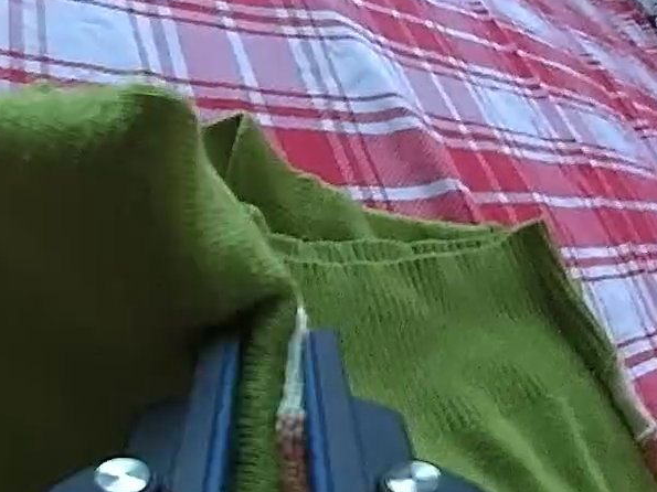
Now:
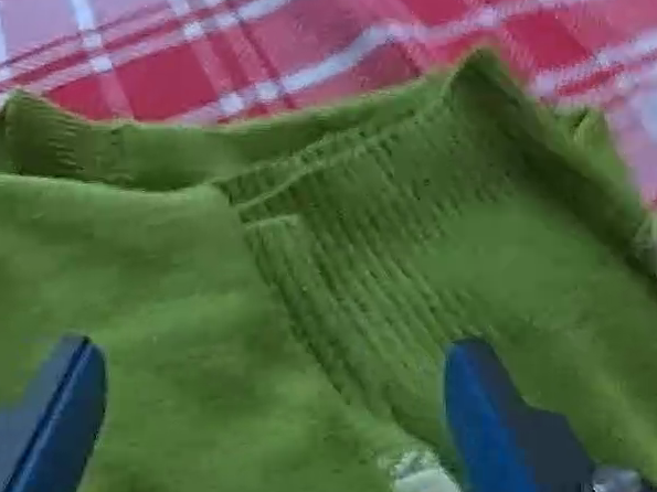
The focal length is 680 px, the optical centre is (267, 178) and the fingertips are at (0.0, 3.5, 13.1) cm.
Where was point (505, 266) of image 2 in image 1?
[525, 357]
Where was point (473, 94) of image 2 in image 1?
[524, 245]
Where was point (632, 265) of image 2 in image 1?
[598, 379]
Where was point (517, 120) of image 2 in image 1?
[551, 271]
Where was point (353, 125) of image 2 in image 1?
[444, 238]
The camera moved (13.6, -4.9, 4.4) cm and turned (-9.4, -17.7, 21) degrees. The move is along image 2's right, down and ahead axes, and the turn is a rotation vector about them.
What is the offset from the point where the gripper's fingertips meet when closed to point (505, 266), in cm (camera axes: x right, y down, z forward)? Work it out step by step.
Same point in image 1: (525, 357)
Lens distortion: too large to triangulate
Estimated depth ≈ 18.4 cm
Right of the camera ≈ 6.8 cm
Down from the camera ≈ 2.5 cm
From the fingertips = (right, down, depth) - fingertips = (6.8, 2.5, 18.4) - (0.0, 3.5, 13.1) = (6.8, -1.0, 5.3) cm
Between the fingers? no
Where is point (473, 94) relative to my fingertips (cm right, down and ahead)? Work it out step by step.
Same point in image 1: (524, 245)
Lens distortion: large, but it mostly cancels out here
Without the rotation = (524, 245) rotated by (9.4, 17.7, -21) degrees = (792, -23)
Shift in x = 792 - 473 = 319 px
Pixels from centre = 792 - 267 = 525 px
Depth = (focal length × move right - pixels from centre × move ahead) / shift = (680 × 13.6 - 525 × 4.4) / 319 = (9248 - 2310) / 319 = 6938 / 319 = 21.7 cm
Right of the camera ≈ 6.9 cm
Down from the camera ≈ -2.8 cm
From the fingertips = (right, down, depth) - fingertips = (6.9, -2.8, 21.7) - (0.0, 3.5, 13.1) = (6.9, -6.3, 8.6) cm
Between the fingers? no
